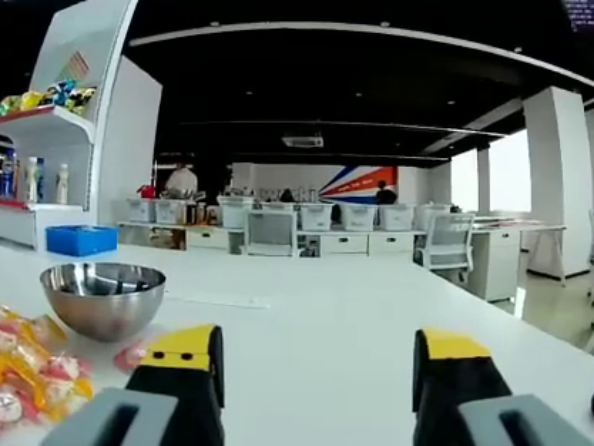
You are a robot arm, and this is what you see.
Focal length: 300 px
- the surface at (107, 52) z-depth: 1072 millimetres
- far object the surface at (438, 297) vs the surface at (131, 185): The surface at (131, 185)
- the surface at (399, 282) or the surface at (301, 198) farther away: The surface at (301, 198)
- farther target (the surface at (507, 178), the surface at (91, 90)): The surface at (507, 178)
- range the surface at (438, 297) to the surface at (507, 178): 4563 millimetres
